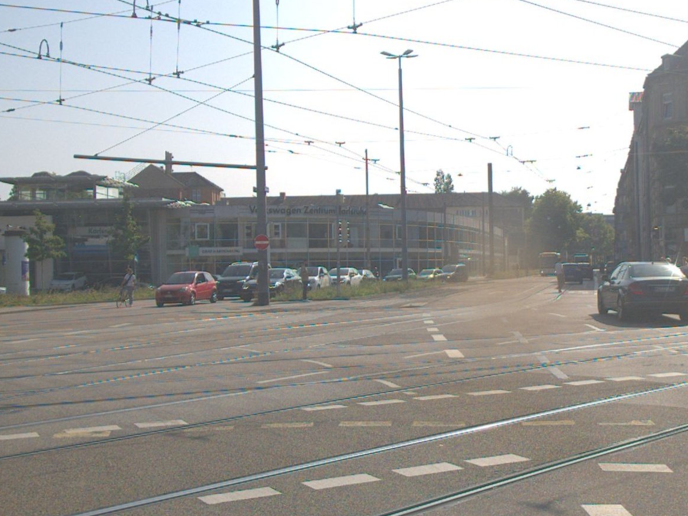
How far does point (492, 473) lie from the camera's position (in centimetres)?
665

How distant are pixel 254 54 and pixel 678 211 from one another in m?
45.1

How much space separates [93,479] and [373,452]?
215 cm

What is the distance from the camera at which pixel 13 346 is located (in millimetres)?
20789

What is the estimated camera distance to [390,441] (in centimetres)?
806

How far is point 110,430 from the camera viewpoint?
354 inches

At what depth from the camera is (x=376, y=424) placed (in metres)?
8.93

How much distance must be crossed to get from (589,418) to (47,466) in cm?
478

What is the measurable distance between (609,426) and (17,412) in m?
6.33

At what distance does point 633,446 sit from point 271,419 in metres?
3.66

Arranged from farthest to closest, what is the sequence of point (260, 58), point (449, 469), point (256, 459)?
point (260, 58) → point (256, 459) → point (449, 469)

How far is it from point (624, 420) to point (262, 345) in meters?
11.2

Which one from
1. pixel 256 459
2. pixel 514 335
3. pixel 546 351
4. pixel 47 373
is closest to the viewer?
pixel 256 459

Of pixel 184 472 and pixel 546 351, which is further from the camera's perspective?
pixel 546 351

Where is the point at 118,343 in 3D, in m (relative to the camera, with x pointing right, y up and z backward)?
(-4.90, -1.76, -21.06)

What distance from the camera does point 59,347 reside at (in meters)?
20.2

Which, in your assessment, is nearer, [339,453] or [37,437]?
[339,453]

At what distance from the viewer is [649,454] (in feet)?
23.5

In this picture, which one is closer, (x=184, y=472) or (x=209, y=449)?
(x=184, y=472)

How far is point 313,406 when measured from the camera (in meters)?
10.1

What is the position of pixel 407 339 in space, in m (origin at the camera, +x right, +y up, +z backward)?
(1.30, -1.59, -19.39)

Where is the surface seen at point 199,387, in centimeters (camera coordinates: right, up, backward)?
(-182, -156, -1215)

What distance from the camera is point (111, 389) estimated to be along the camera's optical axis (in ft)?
40.8
